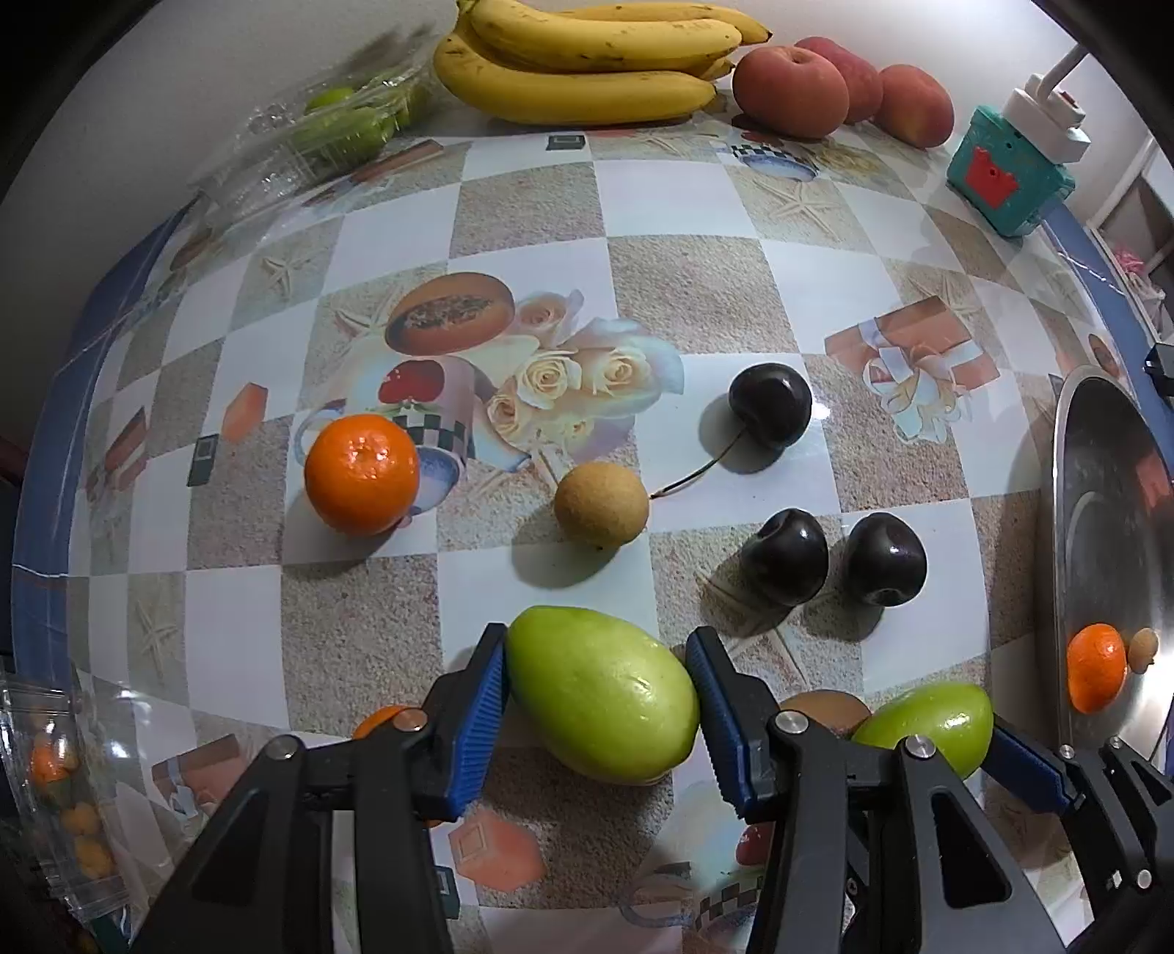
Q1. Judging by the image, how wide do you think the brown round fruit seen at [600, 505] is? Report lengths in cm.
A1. 2.6 cm

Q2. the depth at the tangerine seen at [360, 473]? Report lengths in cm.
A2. Its depth is about 11.3 cm.

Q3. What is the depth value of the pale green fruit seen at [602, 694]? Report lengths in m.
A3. I'd say 0.093 m.

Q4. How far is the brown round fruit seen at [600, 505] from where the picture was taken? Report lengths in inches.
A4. Approximately 4.6 in.

